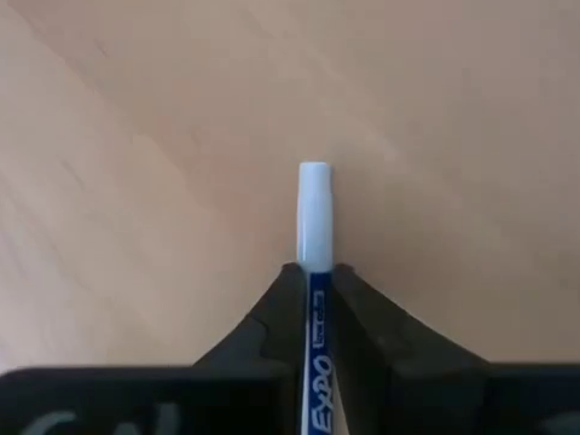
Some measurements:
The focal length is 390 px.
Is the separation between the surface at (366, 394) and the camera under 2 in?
no
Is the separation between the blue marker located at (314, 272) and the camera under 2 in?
no
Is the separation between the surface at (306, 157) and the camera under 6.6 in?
yes
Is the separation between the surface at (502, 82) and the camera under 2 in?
no
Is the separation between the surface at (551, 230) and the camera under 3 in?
no
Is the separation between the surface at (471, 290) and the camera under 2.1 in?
no
